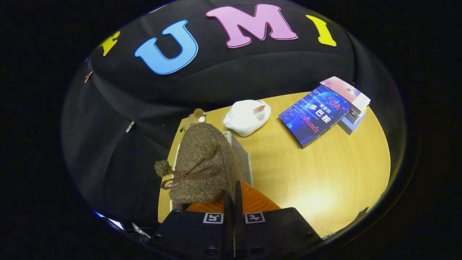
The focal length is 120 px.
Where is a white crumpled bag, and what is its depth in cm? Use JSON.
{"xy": [247, 117], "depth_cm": 40.0}
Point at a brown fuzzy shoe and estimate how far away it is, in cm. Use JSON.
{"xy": [202, 162], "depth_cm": 12.5}
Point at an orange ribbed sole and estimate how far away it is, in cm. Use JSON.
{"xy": [258, 204], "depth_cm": 8.3}
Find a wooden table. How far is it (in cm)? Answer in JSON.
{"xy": [317, 180], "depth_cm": 27.5}
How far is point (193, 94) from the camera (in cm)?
62.7
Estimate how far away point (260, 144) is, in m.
0.443
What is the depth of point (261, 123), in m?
0.428
